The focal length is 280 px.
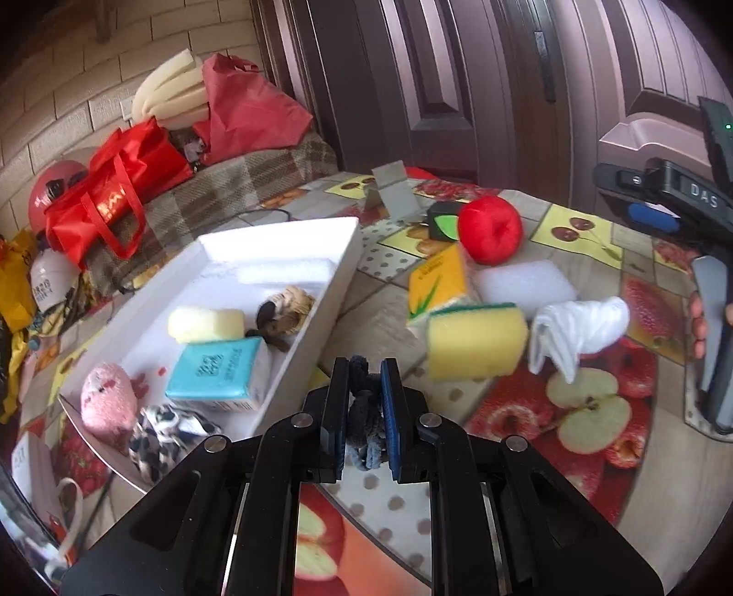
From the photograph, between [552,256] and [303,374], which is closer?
[303,374]

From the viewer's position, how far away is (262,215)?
1.681 ft

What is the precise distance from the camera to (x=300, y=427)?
0.073m

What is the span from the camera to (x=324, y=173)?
2.361 ft

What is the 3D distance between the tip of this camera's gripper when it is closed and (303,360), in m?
0.054

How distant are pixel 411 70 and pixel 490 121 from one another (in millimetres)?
285

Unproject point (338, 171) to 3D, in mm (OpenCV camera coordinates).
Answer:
(-72, -387, 789)

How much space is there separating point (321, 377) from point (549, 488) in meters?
0.160

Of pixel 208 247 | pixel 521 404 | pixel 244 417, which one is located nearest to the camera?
pixel 521 404

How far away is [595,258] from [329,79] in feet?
2.542

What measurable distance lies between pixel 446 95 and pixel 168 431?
32.70 inches

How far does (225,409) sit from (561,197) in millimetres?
593

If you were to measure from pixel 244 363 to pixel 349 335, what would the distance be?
84 mm

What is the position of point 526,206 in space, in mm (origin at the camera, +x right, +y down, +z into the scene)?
(233, -133, 339)

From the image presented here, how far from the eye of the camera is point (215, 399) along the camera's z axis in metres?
0.150

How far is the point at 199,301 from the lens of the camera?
0.289 meters

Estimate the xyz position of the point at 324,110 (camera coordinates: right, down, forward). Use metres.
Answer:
(-0.112, -0.556, 0.687)

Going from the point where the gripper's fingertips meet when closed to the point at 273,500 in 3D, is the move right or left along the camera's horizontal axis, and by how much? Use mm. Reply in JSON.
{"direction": "left", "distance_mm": 19}

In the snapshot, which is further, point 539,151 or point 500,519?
point 539,151

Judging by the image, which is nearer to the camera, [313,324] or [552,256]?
[313,324]

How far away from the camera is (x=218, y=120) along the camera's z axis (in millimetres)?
509

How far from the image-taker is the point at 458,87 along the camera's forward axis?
21.06 inches

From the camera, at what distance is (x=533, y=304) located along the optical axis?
180mm

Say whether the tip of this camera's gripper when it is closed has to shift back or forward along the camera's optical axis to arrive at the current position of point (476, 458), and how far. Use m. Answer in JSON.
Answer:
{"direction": "back", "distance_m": 0.065}

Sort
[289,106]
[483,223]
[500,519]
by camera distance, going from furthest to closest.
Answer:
[289,106] > [483,223] > [500,519]

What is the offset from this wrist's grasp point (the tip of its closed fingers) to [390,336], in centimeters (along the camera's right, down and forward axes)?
(2.1, -0.8, 7.9)

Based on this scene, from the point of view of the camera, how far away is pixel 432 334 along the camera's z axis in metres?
0.152
